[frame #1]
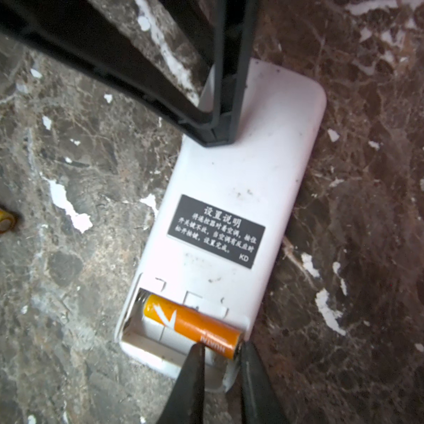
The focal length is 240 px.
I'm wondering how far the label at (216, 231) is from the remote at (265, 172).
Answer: 31 mm
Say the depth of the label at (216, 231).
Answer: 97 mm
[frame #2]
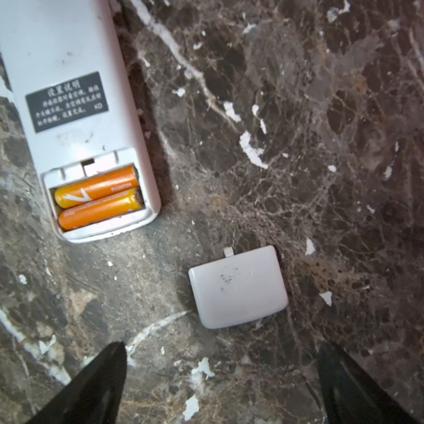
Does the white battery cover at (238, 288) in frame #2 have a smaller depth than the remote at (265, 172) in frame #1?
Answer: no
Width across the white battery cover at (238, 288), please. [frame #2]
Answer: 49 mm
